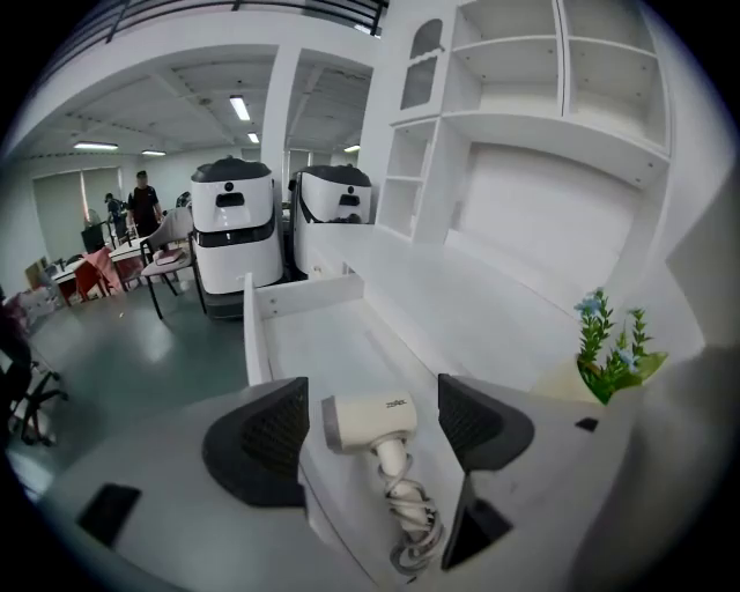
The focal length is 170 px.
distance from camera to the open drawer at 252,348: 0.202 m.
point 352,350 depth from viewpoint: 0.358 m.
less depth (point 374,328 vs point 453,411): Point 453,411.
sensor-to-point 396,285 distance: 0.378 m.
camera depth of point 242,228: 0.888 m.
